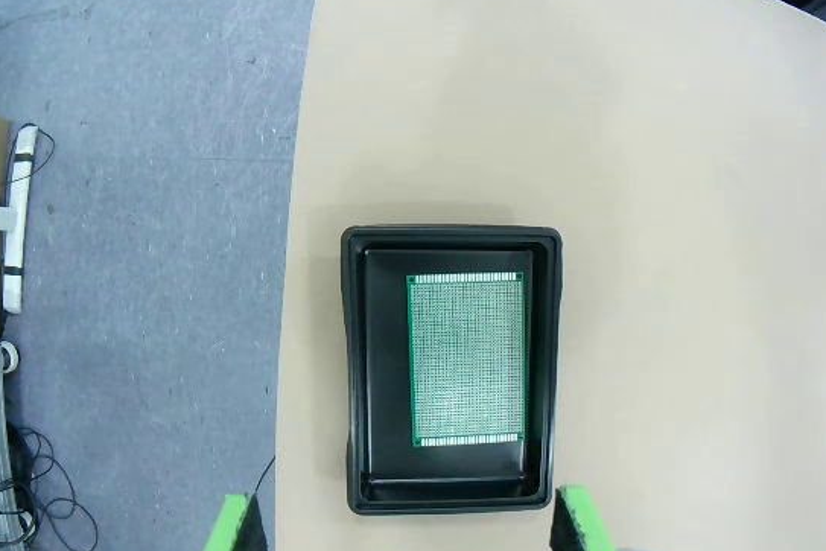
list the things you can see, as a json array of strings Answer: ["black tray", "green perforated circuit board", "beige table", "green and black gripper fingers", "grey-blue floor", "black cables", "long white object with black bands"]
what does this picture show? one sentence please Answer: a green perforated circuit board lies in a black tray on a beige table, with green-tipped gripper fingers at the bottom edge and a grey-blue floor with some cables off to the left.
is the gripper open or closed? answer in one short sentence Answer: the gripper is open.
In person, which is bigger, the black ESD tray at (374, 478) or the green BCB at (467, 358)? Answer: The black ESD tray
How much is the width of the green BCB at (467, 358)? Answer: About 0.08 meters
